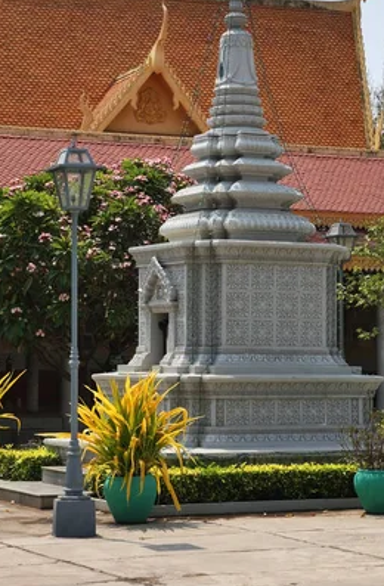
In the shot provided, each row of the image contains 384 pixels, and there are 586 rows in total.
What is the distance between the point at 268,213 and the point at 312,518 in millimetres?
4140

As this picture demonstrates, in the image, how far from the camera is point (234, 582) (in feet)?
36.0

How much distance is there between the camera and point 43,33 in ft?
119

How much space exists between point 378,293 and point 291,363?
3.80 meters

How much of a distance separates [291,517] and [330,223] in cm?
1456

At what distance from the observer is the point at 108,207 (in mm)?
24491

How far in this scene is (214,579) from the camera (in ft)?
36.4

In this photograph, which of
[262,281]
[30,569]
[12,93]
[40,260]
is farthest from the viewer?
[12,93]

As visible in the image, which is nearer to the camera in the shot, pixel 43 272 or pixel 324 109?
pixel 43 272

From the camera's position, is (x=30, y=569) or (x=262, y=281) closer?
(x=30, y=569)

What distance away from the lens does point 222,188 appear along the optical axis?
18.0 meters

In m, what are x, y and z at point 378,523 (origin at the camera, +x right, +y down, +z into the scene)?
(1.64, 2.03, 14.51)

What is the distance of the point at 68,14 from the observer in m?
36.8

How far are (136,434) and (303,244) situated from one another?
4219 millimetres

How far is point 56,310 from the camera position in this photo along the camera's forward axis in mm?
23391

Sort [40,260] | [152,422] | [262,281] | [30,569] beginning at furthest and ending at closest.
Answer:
[40,260] → [262,281] → [152,422] → [30,569]

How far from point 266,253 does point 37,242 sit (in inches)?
282

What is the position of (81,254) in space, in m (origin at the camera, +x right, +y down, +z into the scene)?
(-1.59, -0.55, 23.66)

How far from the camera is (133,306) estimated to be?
2392 centimetres

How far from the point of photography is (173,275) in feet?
58.7

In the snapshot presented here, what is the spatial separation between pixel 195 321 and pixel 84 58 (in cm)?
1992

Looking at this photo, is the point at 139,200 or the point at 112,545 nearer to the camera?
the point at 112,545

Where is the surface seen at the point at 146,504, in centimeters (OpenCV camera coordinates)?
(-39, 182, 1422)
